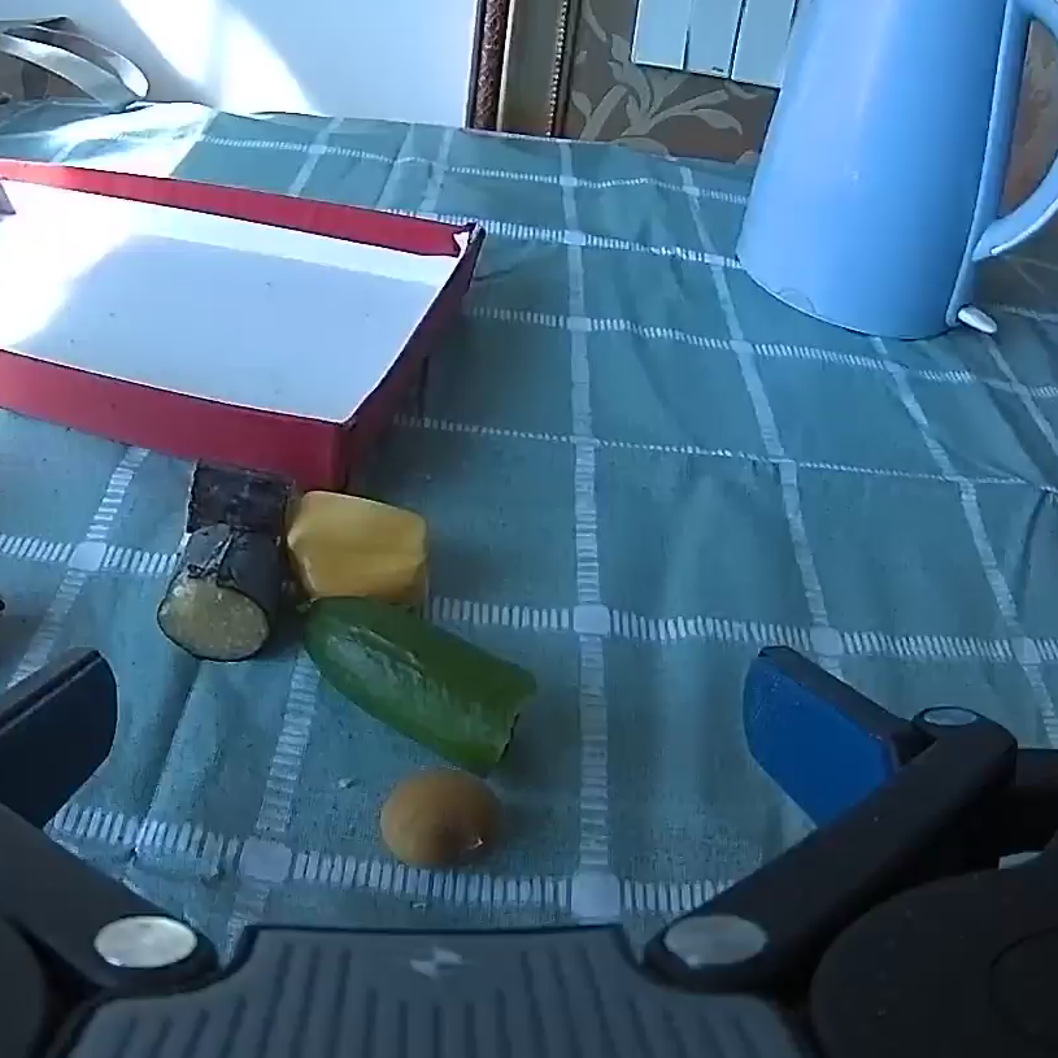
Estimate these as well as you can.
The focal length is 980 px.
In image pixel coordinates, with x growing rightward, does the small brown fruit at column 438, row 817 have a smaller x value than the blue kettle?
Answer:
yes
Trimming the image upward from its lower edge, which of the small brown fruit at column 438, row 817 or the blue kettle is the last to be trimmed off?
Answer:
the blue kettle
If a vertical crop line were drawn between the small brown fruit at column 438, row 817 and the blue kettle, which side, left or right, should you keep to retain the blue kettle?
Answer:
right
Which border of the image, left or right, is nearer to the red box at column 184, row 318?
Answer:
left
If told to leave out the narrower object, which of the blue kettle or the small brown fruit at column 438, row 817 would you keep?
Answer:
the blue kettle
